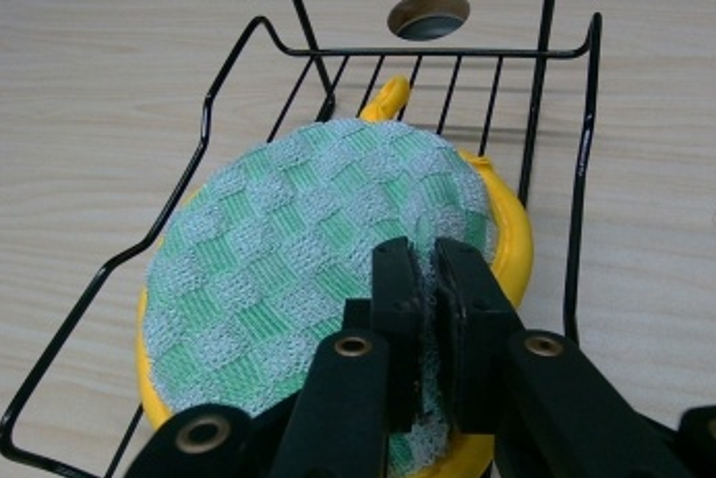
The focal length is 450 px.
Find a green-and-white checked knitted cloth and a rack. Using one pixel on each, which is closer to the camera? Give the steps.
Green-and-white checked knitted cloth: pixel (354, 183), depth: about 12.6 cm
Rack: pixel (421, 58), depth: about 23.3 cm
Depths: 12.6 < 23.3
Closer: green-and-white checked knitted cloth
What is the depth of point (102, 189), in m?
0.25
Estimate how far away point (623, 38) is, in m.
0.23
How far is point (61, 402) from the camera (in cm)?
18.7
